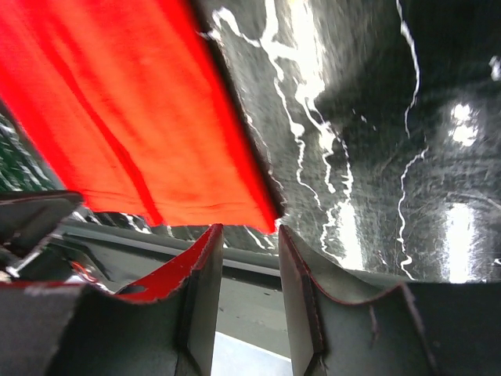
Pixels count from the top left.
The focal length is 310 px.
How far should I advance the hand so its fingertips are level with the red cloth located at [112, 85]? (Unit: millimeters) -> 93
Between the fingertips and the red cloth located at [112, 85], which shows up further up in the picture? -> the red cloth located at [112, 85]
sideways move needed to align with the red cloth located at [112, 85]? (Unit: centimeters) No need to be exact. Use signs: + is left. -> 9
